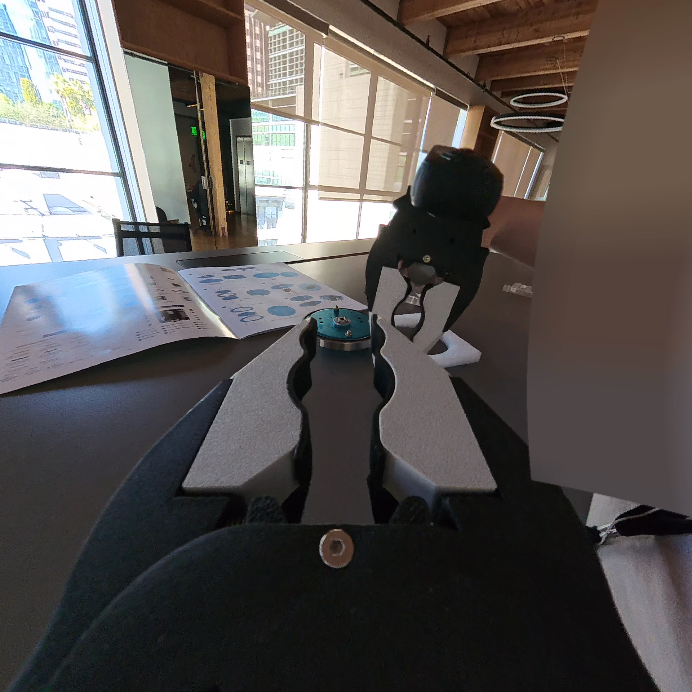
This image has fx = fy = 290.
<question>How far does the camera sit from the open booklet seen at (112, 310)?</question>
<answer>34.3 centimeters</answer>
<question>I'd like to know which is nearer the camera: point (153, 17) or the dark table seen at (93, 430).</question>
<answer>the dark table seen at (93, 430)</answer>
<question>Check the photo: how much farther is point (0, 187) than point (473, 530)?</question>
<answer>222.5 centimeters</answer>
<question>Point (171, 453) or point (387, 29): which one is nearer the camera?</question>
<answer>point (171, 453)</answer>
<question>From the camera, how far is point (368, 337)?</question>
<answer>32.3 centimeters</answer>
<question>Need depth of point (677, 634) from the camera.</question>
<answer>14.0 centimeters</answer>
